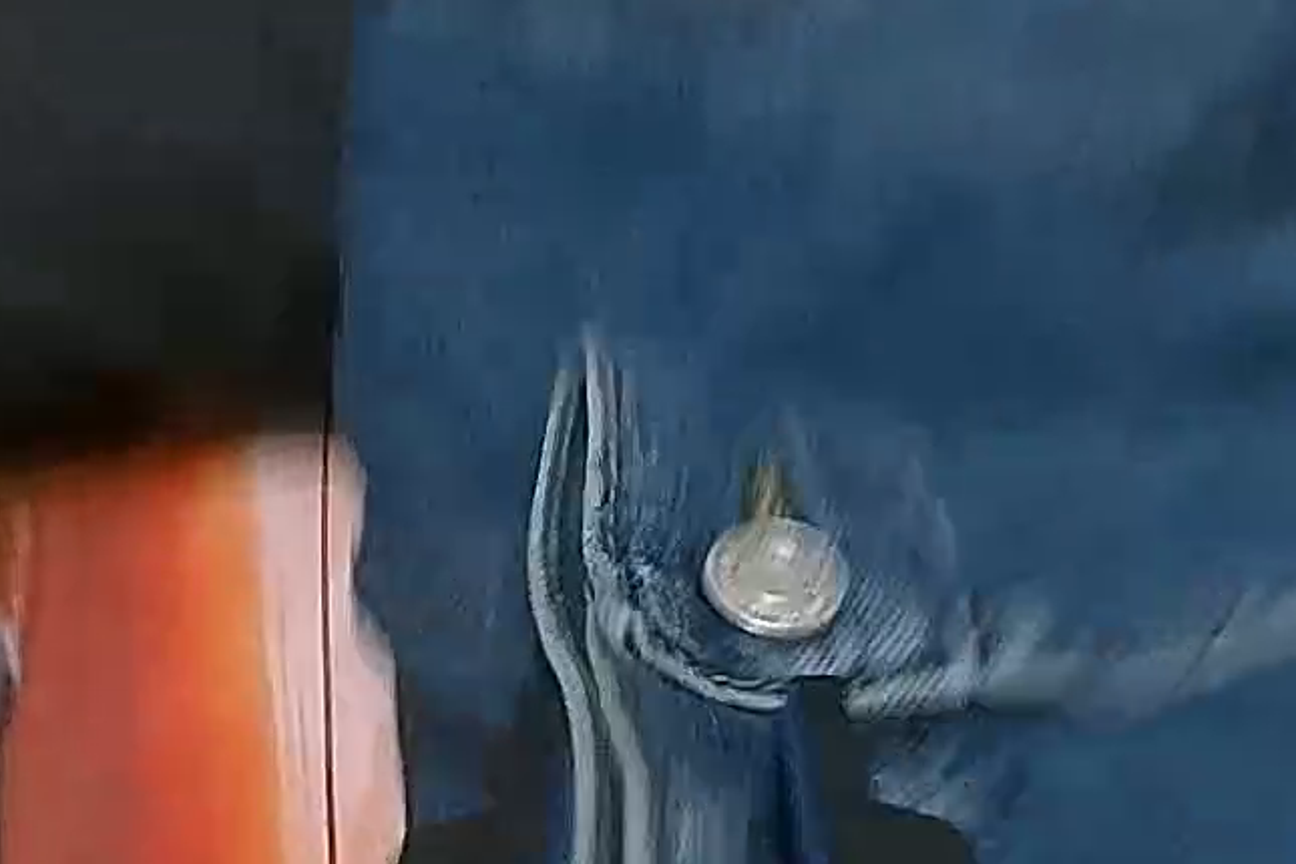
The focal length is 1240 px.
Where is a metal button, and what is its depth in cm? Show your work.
Location: (772, 575)
Endpoints: (711, 544), (839, 611)
Apparent size = sqrt((839 - 711)^2 + (611 - 544)^2) = 144 px
Actual size: about 1.7 cm
Depth = focal length * actual size / apparent size = 1240 * 1.7 / 144 = 14.6 cm
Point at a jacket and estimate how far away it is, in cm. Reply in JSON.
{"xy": [678, 645], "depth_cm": 13.7}
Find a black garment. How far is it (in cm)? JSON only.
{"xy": [115, 23], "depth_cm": 20.6}
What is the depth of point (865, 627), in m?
0.139
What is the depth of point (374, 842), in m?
0.198
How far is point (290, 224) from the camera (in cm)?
19.4
